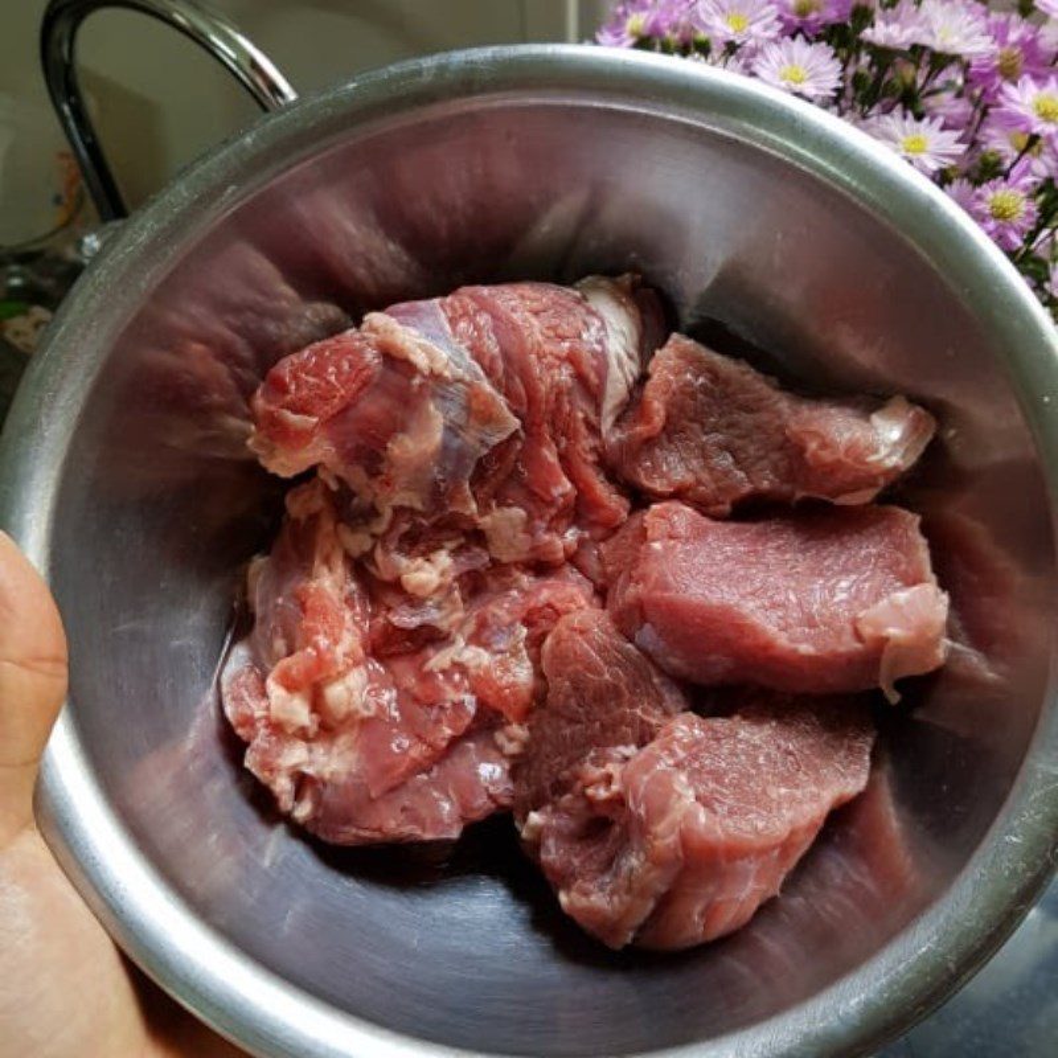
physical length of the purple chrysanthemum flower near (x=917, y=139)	2.9 cm
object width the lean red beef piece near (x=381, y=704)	8.1 cm
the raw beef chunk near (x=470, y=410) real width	10.6 cm
